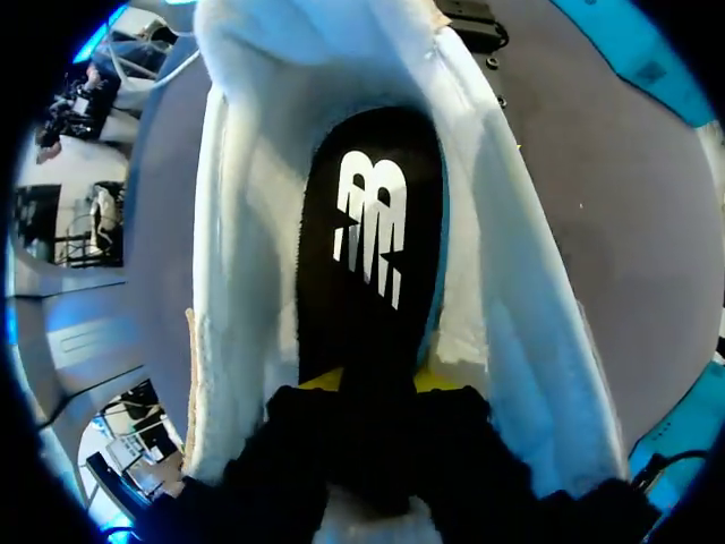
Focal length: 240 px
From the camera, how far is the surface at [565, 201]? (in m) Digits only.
0.103
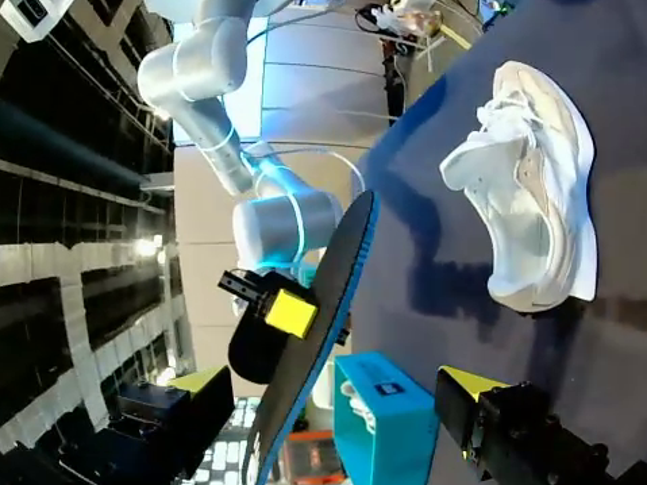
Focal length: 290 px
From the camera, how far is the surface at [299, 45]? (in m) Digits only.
2.159
